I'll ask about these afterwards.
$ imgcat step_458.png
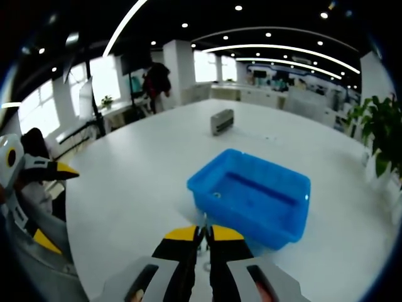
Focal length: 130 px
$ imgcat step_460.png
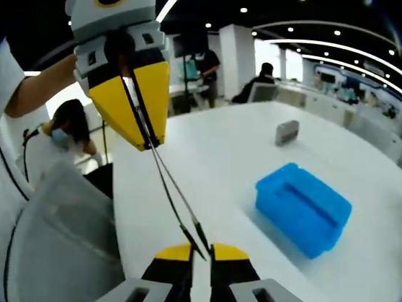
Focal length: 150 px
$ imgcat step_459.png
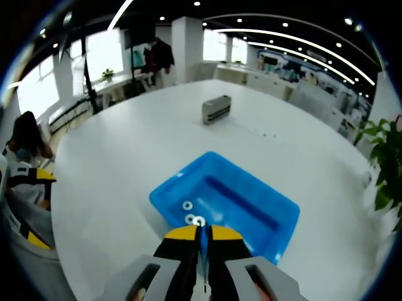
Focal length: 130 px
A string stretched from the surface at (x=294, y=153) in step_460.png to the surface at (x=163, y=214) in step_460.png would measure 16 in.
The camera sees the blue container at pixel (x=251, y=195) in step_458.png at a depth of 9 in.
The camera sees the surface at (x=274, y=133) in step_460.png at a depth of 21 in.
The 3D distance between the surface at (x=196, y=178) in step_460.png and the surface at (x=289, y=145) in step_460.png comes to 13 in.
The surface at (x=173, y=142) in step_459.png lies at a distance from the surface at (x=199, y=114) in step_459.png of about 7 in.
